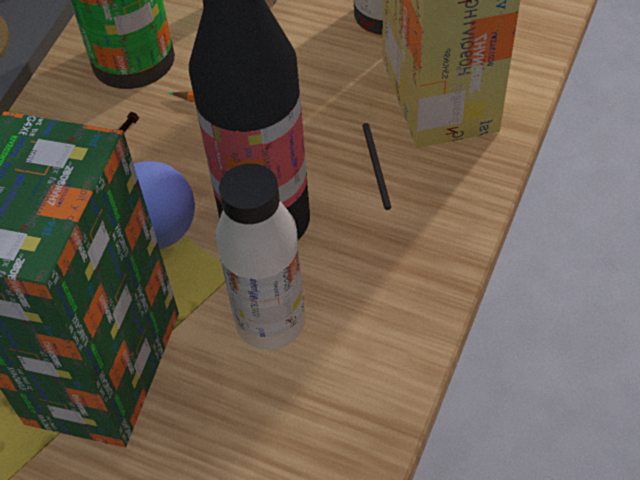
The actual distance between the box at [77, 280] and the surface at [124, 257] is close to 53 millimetres.
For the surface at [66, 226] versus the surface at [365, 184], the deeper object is the surface at [365, 184].
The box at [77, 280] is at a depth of 436 millimetres.
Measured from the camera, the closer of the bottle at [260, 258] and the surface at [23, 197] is the surface at [23, 197].
